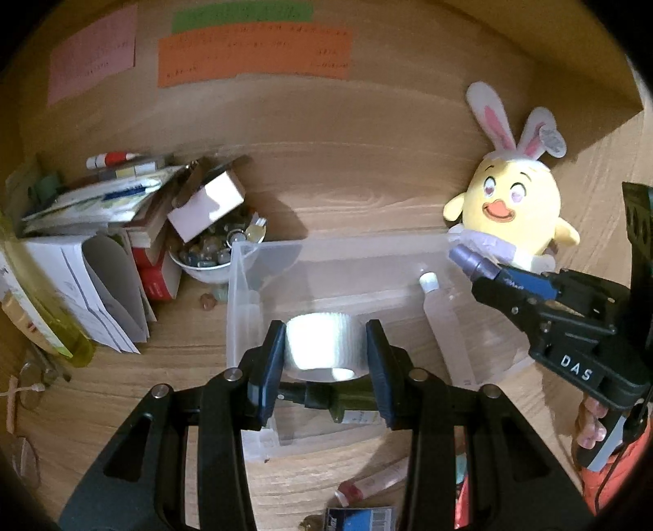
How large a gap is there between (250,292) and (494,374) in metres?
0.264

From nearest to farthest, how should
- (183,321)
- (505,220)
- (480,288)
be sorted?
(480,288) → (183,321) → (505,220)

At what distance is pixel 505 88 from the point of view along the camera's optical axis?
0.233 metres

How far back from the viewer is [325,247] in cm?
21.8

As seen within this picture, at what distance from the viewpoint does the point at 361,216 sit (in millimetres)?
346

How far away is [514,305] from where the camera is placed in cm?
12.1

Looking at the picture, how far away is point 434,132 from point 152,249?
0.357 meters

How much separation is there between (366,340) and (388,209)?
276mm

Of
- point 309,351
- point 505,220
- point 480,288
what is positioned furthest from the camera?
point 505,220

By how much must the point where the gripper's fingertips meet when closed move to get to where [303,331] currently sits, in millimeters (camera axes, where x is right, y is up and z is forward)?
(-10, 6, -25)

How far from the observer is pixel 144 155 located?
8.16 inches

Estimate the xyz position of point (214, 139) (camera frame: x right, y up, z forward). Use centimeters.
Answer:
(-12.2, 13.5, 23.0)

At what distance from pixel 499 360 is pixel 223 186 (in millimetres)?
333

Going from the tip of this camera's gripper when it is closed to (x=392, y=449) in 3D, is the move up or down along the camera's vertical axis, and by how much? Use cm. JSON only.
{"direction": "down", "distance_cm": 11.0}

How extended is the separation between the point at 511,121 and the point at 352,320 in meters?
0.420

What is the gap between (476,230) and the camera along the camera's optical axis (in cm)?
27.7

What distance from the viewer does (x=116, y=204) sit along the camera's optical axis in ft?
0.443

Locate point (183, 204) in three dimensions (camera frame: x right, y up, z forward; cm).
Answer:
(-12.0, 5.0, 18.2)

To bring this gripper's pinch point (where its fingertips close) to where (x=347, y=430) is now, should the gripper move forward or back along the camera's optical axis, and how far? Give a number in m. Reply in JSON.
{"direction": "forward", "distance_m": 0.033}

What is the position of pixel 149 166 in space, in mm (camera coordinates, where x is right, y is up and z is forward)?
(-168, 93, 182)

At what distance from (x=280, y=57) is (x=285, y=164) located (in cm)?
12.7

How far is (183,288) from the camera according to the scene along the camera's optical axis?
0.831 feet

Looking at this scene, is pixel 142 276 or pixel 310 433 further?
pixel 142 276

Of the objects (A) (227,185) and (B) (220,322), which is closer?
(A) (227,185)

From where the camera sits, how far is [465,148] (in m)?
0.303

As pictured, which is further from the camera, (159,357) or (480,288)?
(159,357)

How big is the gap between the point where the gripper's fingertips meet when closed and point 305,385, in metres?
0.058
